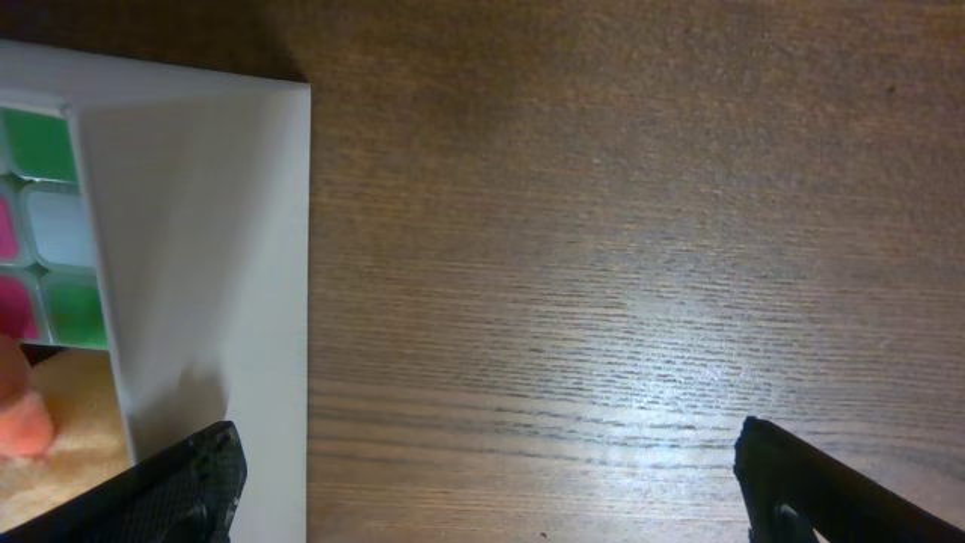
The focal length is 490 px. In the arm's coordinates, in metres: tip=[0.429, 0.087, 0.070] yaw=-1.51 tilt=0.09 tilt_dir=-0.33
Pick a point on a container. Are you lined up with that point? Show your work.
Container: pixel (52, 204)
Where the gripper would land: (471, 293)
Gap right in the picture ≈ -0.082 m
Gap up in the picture ≈ 0.044 m
Picture right, in the arm's axes = (cos(yaw), sin(yaw)) = (cos(-1.51), sin(-1.51)) = (0.061, -0.998)
Picture up, in the arm's axes = (-sin(yaw), cos(yaw)) = (0.998, 0.061)
Move = gap right × picture right + gap up × picture up = -0.082 × (0.061, -0.998) + 0.044 × (0.998, 0.061) = (0.039, 0.085) m
New position = tip + move = (0.429, 0.087) + (0.039, 0.085) = (0.468, 0.172) m
Length of the move = √(0.039² + 0.085²) = 0.094 m
Lined up (within 0.02 m)? 0.094 ≥ 0.02, so no
